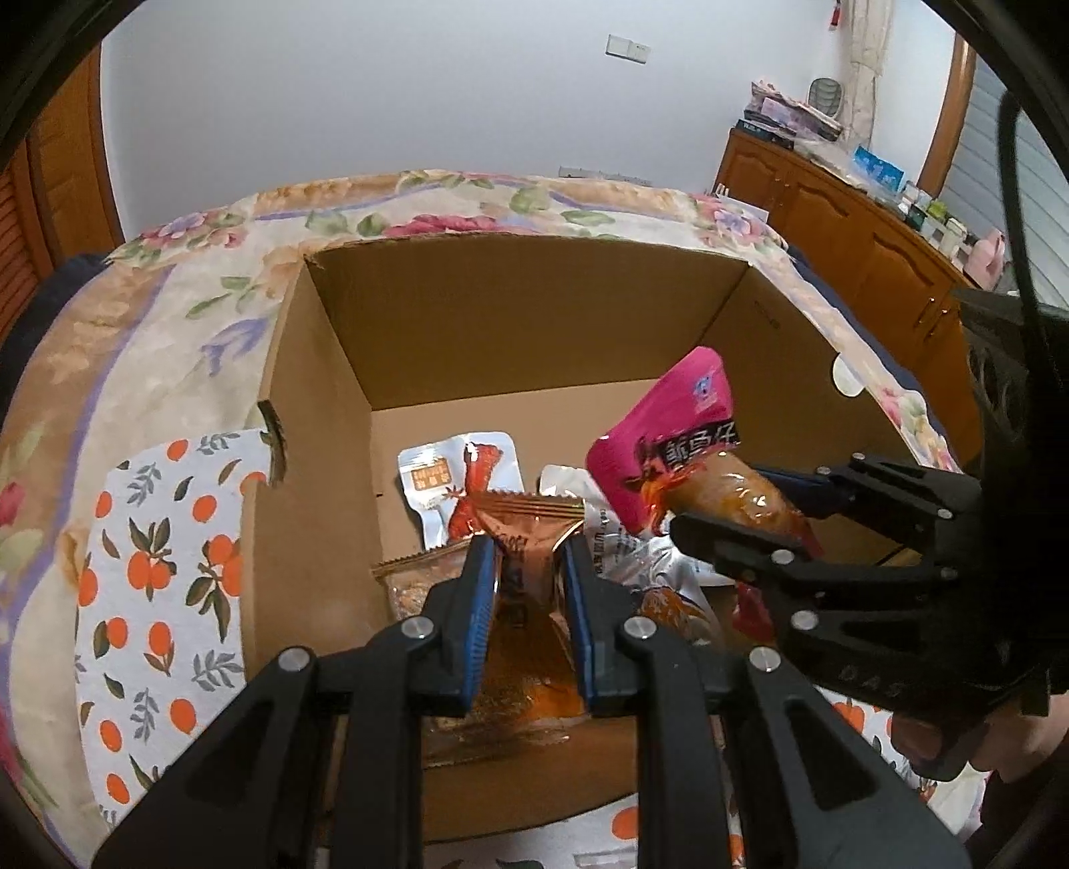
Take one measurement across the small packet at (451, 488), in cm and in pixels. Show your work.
True span ~ 6.7 cm
Edge pixels: (407, 501), (519, 471)
Apparent span = sqrt((519 - 407)**2 + (501 - 471)**2) = 116 px
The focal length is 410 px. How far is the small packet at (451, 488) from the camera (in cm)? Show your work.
Distance = focal length * true span / apparent span = 410 * 6.7 / 116 = 23.7 cm
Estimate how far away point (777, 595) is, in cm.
10.0
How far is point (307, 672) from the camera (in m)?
0.06
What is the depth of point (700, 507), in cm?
14.2
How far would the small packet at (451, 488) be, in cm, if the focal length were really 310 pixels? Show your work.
Distance = focal length * true span / apparent span = 310 * 6.7 / 116 = 17.9 cm
